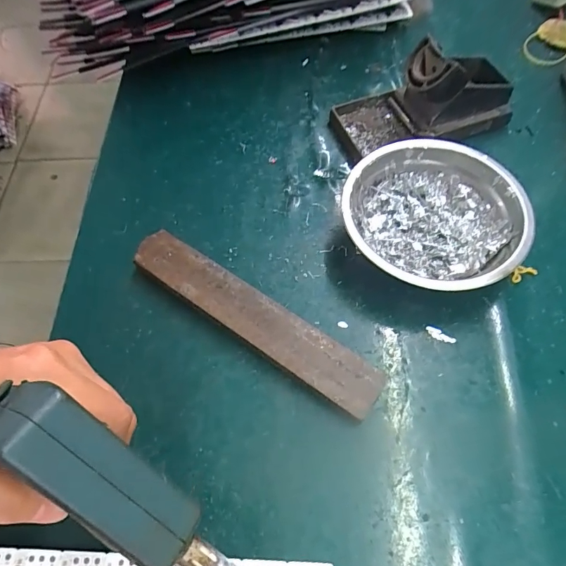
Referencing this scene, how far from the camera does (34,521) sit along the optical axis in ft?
0.594

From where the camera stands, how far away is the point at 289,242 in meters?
0.318

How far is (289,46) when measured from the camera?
43.6 cm

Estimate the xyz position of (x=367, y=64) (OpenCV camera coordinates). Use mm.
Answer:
(86, -223, 409)

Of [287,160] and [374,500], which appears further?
[287,160]

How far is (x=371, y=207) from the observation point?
12.34 inches

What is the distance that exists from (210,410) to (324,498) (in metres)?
0.089

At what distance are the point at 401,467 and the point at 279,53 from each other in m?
0.415

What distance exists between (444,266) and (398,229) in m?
0.044

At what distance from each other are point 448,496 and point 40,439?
21.8cm

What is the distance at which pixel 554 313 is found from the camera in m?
0.282

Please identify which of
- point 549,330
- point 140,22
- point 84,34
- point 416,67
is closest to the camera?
point 549,330

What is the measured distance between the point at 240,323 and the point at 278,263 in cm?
6.3

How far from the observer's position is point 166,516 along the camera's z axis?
5.88 inches

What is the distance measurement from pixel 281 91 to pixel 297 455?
33.5cm

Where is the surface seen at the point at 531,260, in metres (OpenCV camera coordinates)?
(0.185, -0.017, 0.297)

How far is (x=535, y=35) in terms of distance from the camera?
41.3 centimetres

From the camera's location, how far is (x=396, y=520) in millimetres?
229

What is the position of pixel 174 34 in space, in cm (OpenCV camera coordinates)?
(-10.9, -24.9, 40.2)

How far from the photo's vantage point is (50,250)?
3.990 ft

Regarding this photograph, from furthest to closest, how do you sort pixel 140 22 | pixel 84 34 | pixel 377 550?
pixel 84 34 → pixel 140 22 → pixel 377 550

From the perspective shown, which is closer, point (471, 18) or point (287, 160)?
point (287, 160)

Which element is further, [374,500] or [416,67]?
[416,67]
